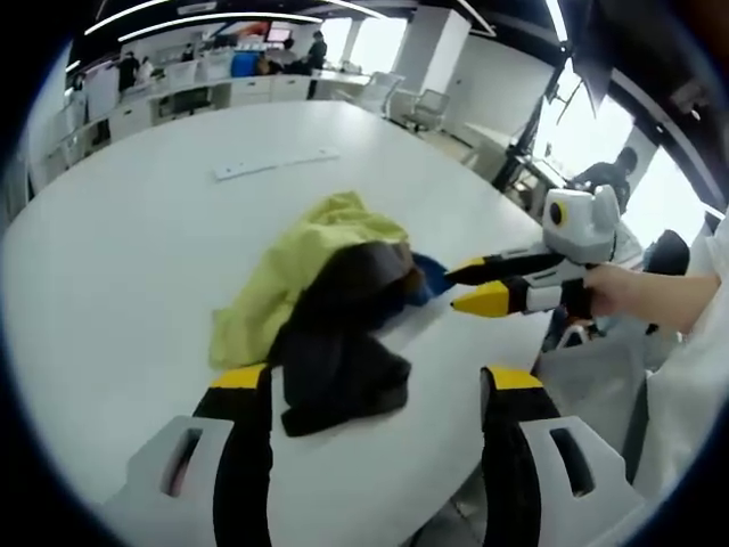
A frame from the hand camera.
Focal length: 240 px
[request] What distance separates the yellow cloth at column 305, row 266 from the camera?
[reply] 9 inches
[request] Depth estimate for the dark grey garment at column 341, row 353, please.
[reply] 8 inches
[request] When you look at this photo, can you tell me which of the two, the spot at pixel column 203, row 188 or the thin white strip at column 273, row 165, is positioned farther away from the camera that took it?
[reply] the thin white strip at column 273, row 165
[request] Can you tell me which is farther away, the spot at pixel column 518, row 104 or the spot at pixel column 226, row 169?
[reply] the spot at pixel column 518, row 104
[request] Estimate depth: the spot at pixel column 469, row 307.
[reply] 7 inches
[request] Say the depth of the spot at pixel column 273, row 398.
[reply] 7 inches
